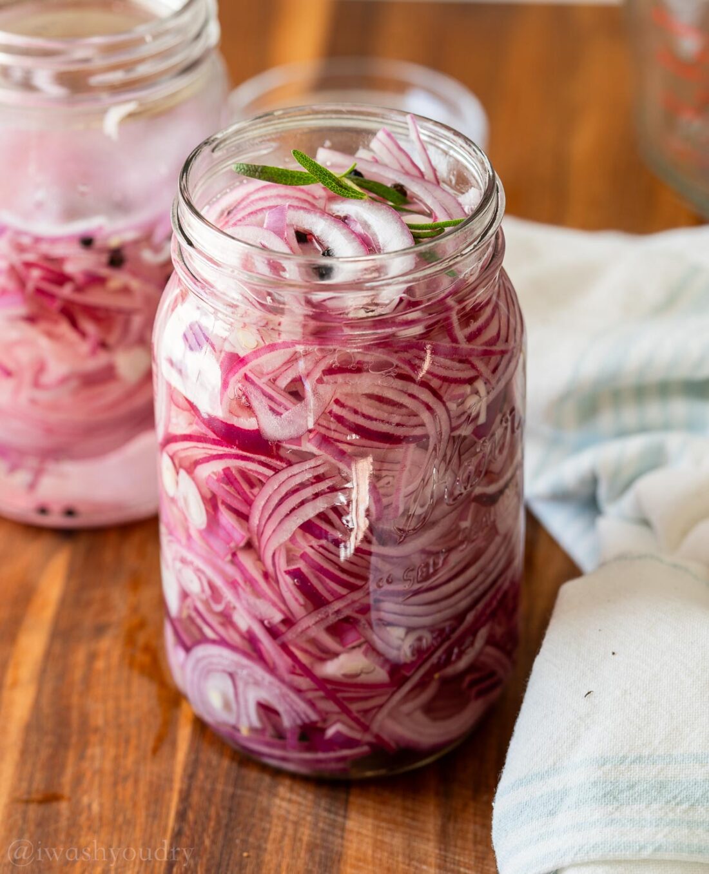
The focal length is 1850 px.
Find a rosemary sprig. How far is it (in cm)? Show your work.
Position in the image: (323, 177)
Edges: (237, 164), (405, 195)
Size in pixels = √((405 − 237)² + (195 − 164)²) = 171 px
Real size ≈ 4.5 cm
Distance from the camera = focal length × real size ÷ size in pixels = 1850 × 4.5 ÷ 171 = 48.7 cm
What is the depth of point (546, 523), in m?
0.627
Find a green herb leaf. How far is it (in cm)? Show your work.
Position in the image: (275, 174)
Edges: (233, 168), (318, 180)
Size in pixels = √((318 − 233)² + (180 − 168)²) = 86 px
Real size ≈ 2.2 cm
Distance from the camera = focal length × real size ÷ size in pixels = 1850 × 2.2 ÷ 86 = 47.3 cm
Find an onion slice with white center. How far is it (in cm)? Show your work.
Position in the image: (376, 223)
Edges: (333, 199), (412, 245)
Size in pixels = √((412 − 333)² + (245 − 199)²) = 91 px
Real size ≈ 2.4 cm
Distance from the camera = focal length × real size ÷ size in pixels = 1850 × 2.4 ÷ 91 = 48.8 cm
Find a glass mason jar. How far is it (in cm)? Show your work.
Position in the image: (338, 468)
Edges: (327, 111), (348, 772)
Size in pixels = √((348 − 327)² + (772 − 111)²) = 661 px
Real size ≈ 17.8 cm
Distance from the camera = focal length × real size ÷ size in pixels = 1850 × 17.8 ÷ 661 = 49.8 cm
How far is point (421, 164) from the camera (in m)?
0.510
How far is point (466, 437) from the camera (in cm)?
49.1
